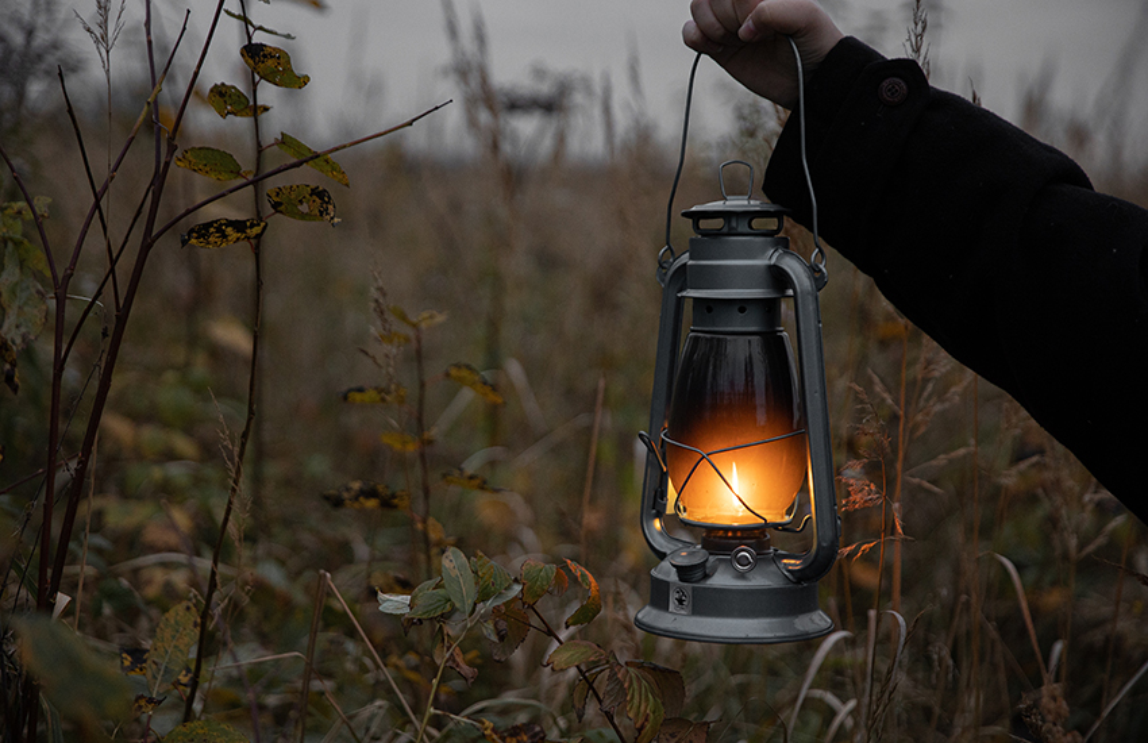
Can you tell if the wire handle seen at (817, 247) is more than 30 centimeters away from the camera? Yes
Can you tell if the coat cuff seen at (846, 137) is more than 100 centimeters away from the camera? No
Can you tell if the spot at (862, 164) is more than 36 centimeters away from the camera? Yes
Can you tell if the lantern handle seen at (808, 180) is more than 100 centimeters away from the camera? No
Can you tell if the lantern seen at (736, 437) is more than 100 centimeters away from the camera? No
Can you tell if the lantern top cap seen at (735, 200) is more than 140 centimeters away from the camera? No
